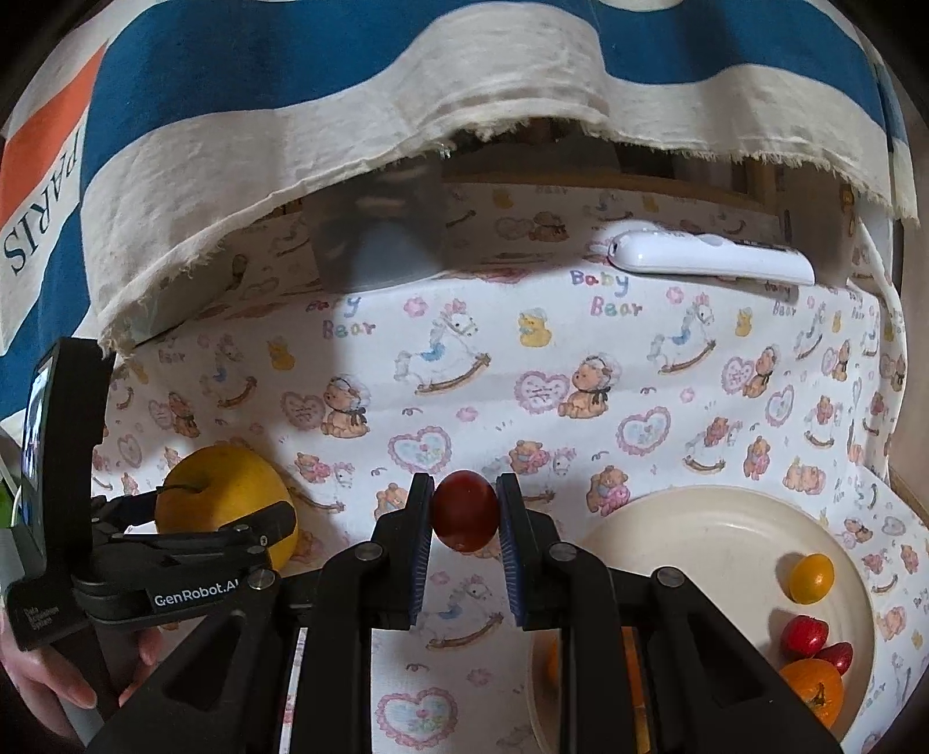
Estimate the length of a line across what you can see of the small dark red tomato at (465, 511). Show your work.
Actual size ~ 2.5 cm
Opposite edges: (443, 543), (487, 480)
Size in the image = sqrt((487 - 443)**2 + (543 - 480)**2) = 77 px
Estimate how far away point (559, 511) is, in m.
0.207
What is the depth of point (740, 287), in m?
0.152
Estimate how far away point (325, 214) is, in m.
0.160
